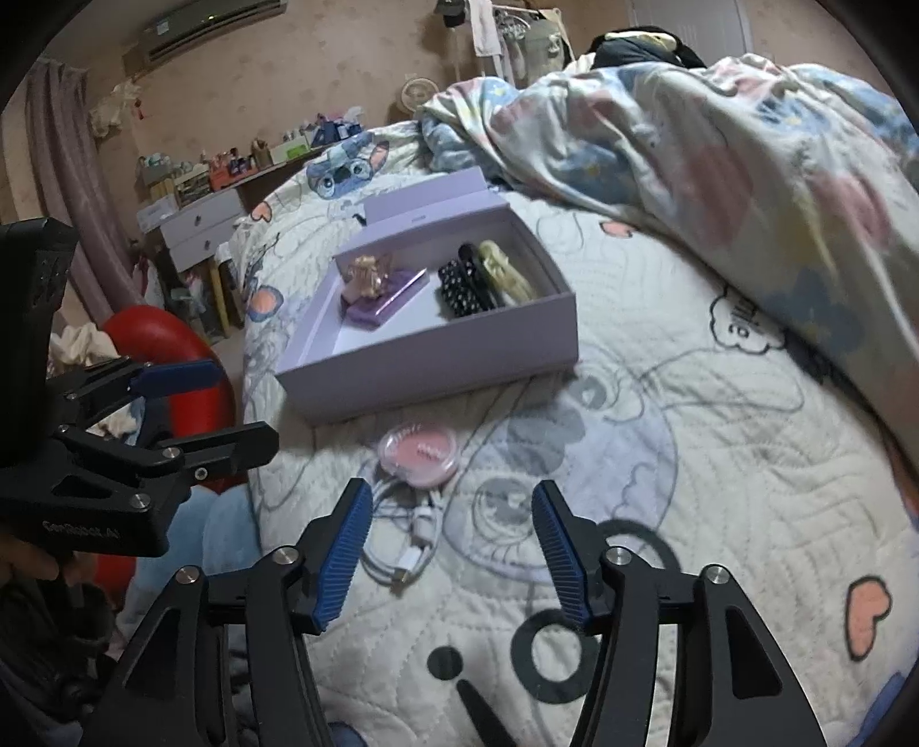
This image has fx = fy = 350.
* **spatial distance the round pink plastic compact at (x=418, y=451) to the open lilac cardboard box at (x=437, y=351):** 3 inches
